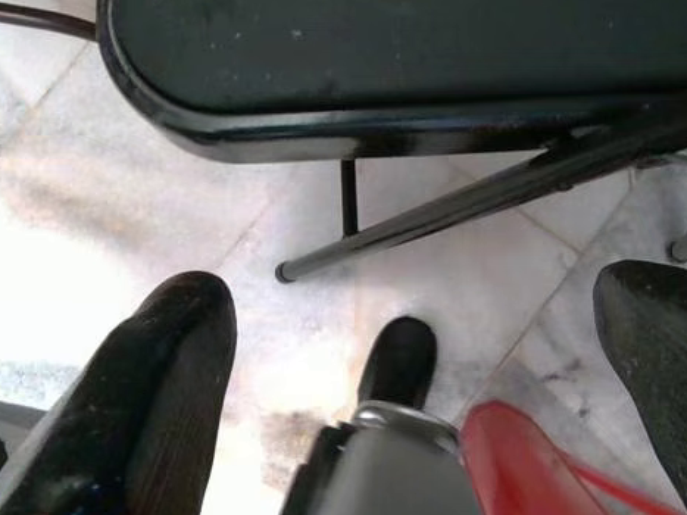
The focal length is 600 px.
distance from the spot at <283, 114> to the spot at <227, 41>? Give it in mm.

45

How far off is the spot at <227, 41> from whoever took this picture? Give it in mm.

274

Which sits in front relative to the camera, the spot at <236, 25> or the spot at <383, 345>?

spot at <236, 25>

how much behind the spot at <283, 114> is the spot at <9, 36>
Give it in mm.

505

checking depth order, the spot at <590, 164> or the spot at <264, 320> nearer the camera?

spot at <590, 164>

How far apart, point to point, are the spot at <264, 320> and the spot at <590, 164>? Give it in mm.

478

